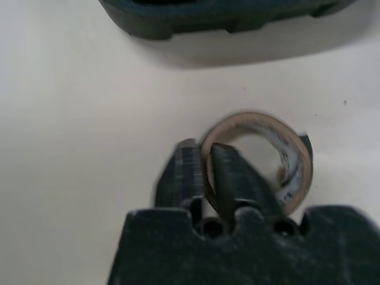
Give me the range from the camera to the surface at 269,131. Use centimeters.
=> 11
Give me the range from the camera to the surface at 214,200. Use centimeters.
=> 10
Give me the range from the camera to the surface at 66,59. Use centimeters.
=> 11
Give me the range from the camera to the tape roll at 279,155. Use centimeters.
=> 11
